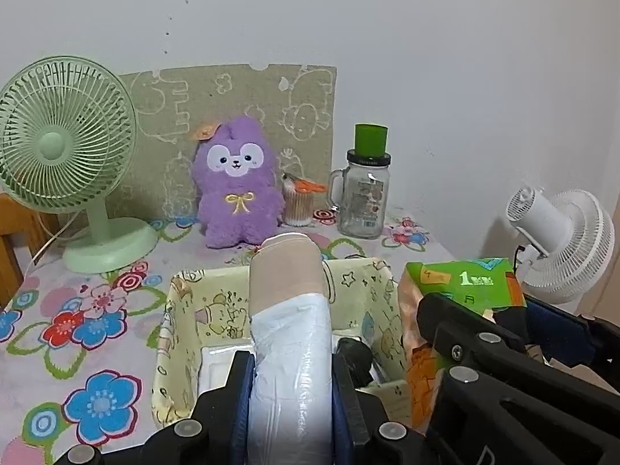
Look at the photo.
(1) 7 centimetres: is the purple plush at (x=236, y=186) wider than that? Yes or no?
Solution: yes
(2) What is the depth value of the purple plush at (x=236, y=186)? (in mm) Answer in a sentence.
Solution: The estimated depth of the purple plush at (x=236, y=186) from the camera is 528 millimetres.
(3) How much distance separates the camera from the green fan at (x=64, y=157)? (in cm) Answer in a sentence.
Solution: The green fan at (x=64, y=157) lies at roughly 35.5 centimetres from the camera.
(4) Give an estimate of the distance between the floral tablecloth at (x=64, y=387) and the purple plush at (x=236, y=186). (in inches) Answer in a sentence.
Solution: The vector from the floral tablecloth at (x=64, y=387) to the purple plush at (x=236, y=186) has a length of 14.6 inches.
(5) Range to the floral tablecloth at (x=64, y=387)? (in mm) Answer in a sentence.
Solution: Measured from the camera, the floral tablecloth at (x=64, y=387) is 299 millimetres away.
